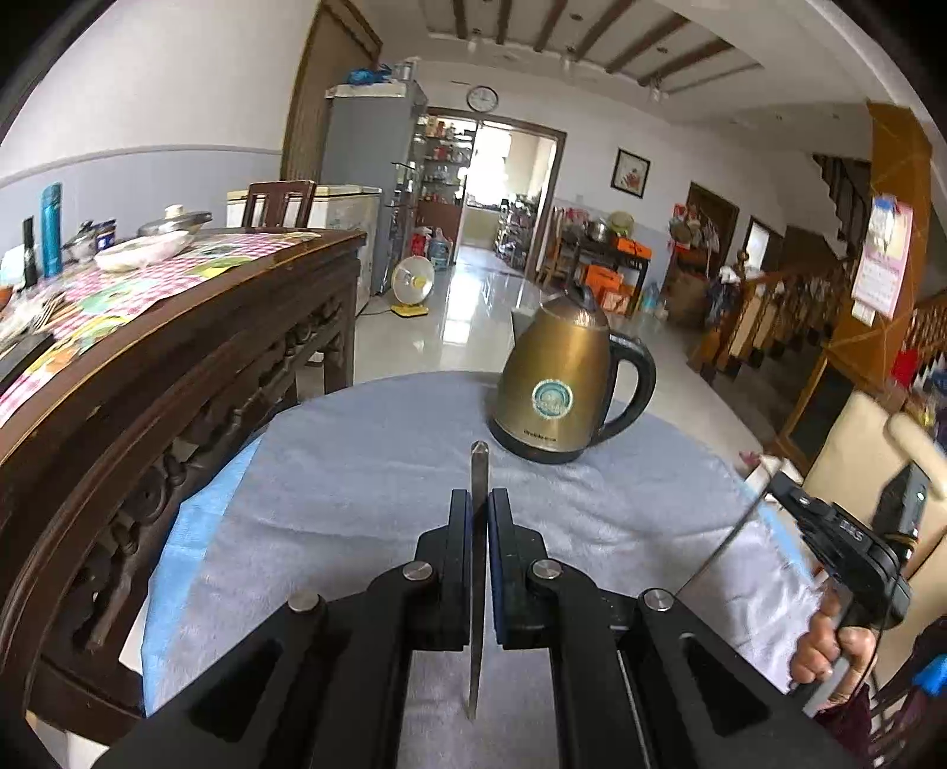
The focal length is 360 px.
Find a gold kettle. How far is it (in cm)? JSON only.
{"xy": [556, 390], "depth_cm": 45.2}
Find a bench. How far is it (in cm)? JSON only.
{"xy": [367, 472], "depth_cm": 42.3}
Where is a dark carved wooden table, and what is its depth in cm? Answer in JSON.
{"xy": [178, 332], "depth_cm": 25.4}
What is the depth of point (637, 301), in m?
3.956
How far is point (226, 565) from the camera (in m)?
0.265
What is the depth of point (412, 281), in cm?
242.5
